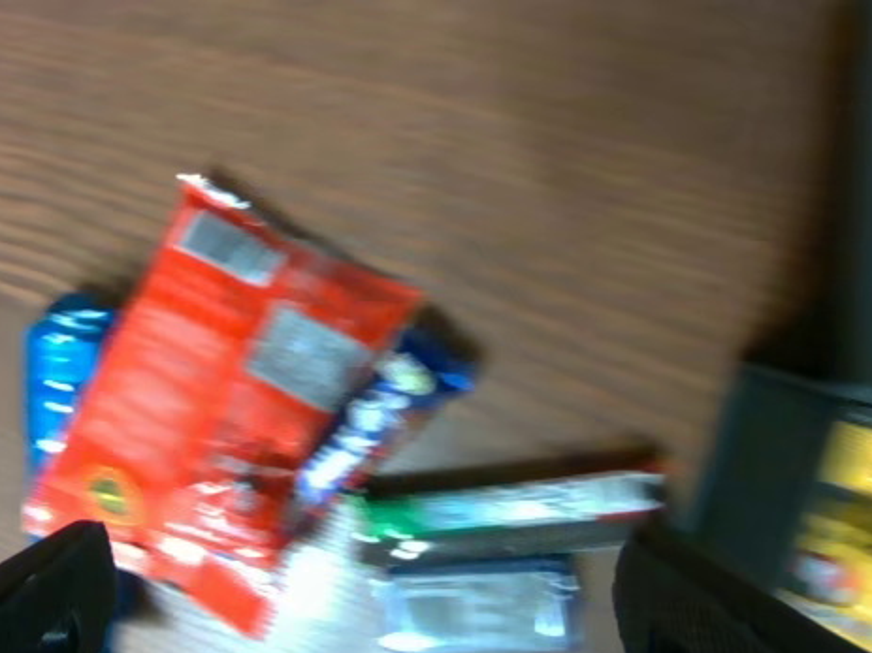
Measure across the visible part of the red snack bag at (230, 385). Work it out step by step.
Actual span ≈ 15.6 cm
Edge pixels: (142, 572), (299, 241)
Apparent span = √((299 - 142)² + (572 - 241)²) = 366 px
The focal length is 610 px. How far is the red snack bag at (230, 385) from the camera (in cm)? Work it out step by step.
Depth = focal length · actual span / apparent span = 610 · 15.6 / 366 = 26.0 cm
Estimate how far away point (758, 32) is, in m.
0.231
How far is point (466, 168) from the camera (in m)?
0.259
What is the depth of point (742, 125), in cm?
23.5
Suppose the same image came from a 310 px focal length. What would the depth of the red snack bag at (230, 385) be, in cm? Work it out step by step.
Depth = focal length · actual span / apparent span = 310 · 15.6 / 366 = 13.2 cm
